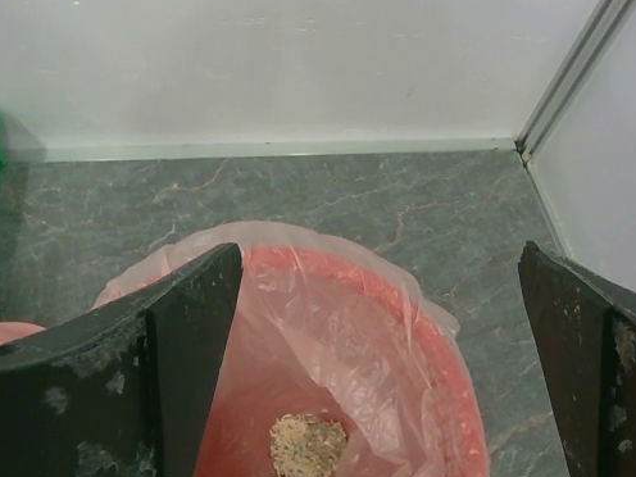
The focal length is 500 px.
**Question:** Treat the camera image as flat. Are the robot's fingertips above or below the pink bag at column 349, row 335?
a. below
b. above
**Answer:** b

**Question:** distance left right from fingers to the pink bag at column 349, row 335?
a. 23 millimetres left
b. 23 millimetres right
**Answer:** a

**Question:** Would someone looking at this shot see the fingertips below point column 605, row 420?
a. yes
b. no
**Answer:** b

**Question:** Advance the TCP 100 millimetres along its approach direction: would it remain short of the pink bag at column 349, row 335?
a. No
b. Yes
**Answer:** a

